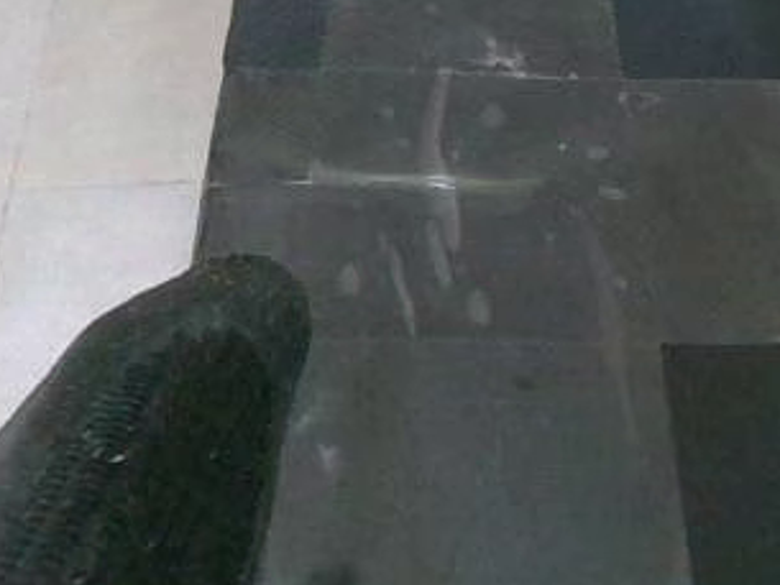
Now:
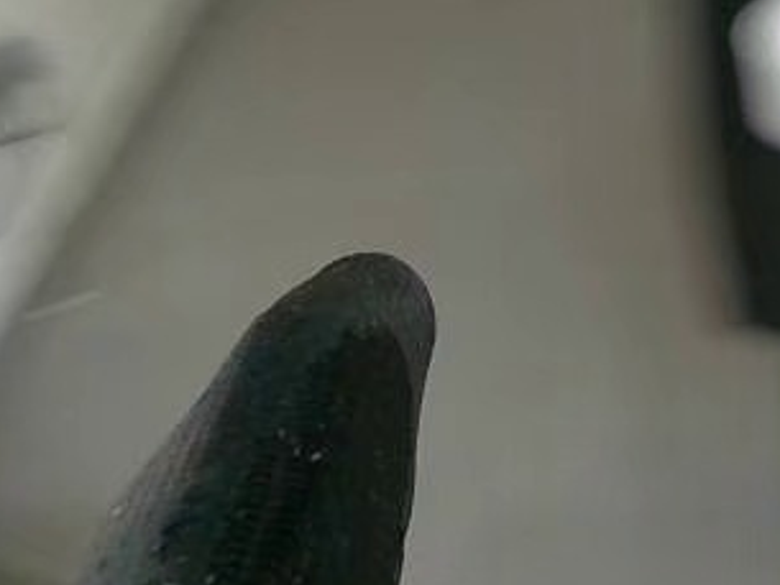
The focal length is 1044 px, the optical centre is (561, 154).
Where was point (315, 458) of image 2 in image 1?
on the gripper
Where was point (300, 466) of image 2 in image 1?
on the gripper
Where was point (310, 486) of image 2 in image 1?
on the gripper
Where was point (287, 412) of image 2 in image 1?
on the gripper
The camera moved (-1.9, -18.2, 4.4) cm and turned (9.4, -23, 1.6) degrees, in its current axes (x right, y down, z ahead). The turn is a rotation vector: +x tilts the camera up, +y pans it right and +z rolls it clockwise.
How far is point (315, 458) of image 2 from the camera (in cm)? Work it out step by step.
Same point in image 1: it moves with the camera, so can't triangulate
Depth by eye ≈ 7.3 cm
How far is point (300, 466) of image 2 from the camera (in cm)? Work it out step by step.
Same point in image 1: it moves with the camera, so can't triangulate
Depth by eye ≈ 7.2 cm
